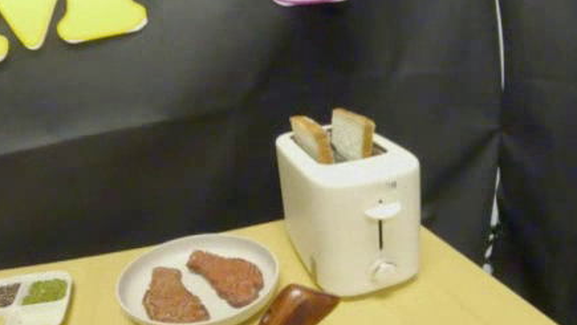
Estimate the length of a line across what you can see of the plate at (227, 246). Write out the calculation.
True span ≈ 20.3 cm
Edge pixels: (117, 296), (277, 273)
Span in the image = √((277 − 117)² + (296 − 273)²) = 162 px
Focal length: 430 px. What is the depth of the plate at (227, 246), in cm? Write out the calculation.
Distance from the camera = focal length × true span ÷ span in the image = 430 × 20.3 ÷ 162 = 53.9 cm
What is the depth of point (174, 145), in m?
0.719
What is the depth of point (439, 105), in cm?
81.9
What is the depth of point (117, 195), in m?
0.716
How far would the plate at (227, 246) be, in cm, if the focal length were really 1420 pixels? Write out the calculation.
Distance from the camera = focal length × true span ÷ span in the image = 1420 × 20.3 ÷ 162 = 177.9 cm
